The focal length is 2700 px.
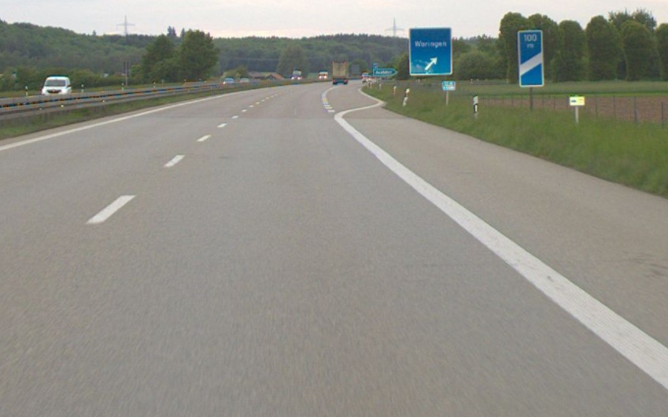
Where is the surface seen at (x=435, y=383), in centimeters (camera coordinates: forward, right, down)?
(1302, 49, 84)

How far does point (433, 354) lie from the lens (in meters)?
14.5

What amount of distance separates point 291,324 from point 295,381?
2998 mm

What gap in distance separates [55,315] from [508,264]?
5.57 meters

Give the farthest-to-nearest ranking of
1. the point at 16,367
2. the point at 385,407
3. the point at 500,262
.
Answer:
1. the point at 500,262
2. the point at 16,367
3. the point at 385,407

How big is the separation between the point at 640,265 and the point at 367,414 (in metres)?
9.52

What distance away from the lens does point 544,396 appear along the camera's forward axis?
41.5 feet

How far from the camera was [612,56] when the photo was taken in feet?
197

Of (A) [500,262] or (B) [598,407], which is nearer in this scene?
(B) [598,407]

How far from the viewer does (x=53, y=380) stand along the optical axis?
13173 mm

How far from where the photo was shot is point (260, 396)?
493 inches

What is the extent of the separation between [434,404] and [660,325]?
4334 mm

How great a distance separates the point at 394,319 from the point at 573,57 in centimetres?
5640

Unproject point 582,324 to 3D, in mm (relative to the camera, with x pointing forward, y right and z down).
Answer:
(16315, 1498, 694)

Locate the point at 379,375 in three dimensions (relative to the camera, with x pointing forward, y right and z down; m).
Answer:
(13.46, 0.23, 0.83)

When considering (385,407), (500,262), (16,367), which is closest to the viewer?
(385,407)

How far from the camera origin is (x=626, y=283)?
1938 cm

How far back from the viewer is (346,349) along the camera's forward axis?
48.1 feet

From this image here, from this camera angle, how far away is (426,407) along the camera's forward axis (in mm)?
12162

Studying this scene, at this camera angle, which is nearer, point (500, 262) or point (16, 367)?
point (16, 367)

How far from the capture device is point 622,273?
799 inches

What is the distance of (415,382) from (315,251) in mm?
9497
